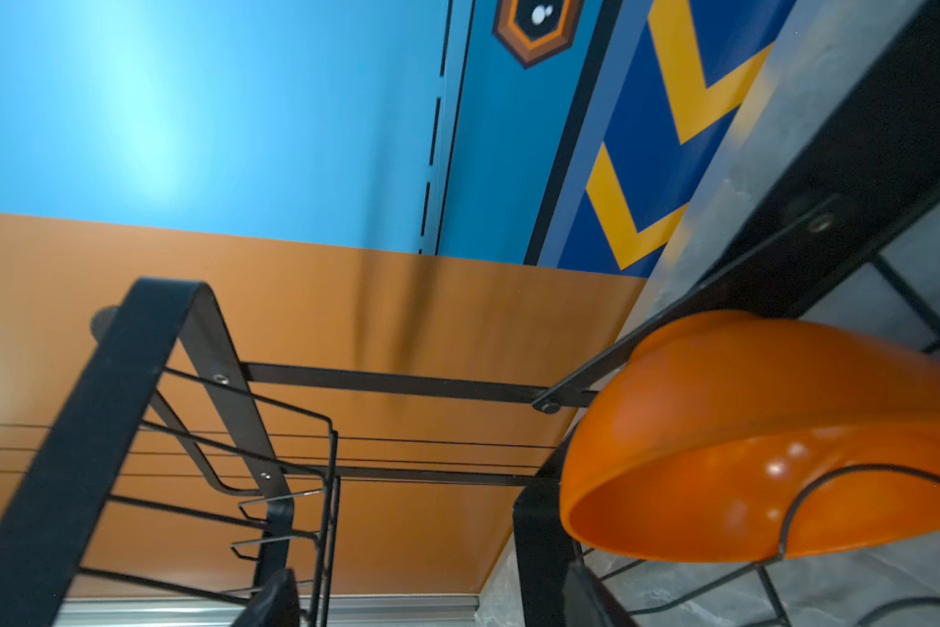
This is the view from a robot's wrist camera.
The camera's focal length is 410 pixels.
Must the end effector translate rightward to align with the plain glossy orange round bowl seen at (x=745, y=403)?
Yes
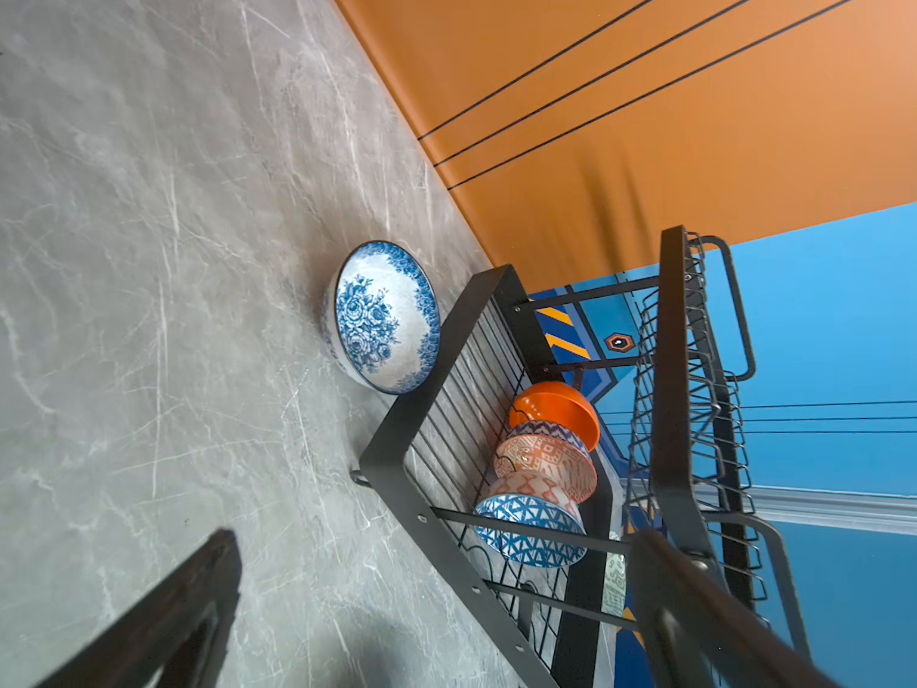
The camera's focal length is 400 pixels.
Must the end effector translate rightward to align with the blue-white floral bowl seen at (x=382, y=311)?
No
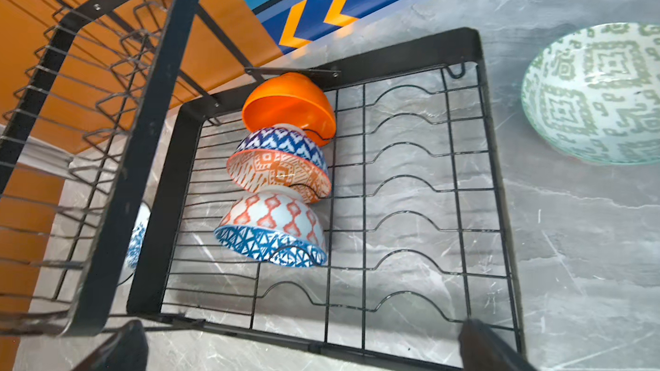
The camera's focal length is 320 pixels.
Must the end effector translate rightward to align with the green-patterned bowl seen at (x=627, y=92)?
Yes
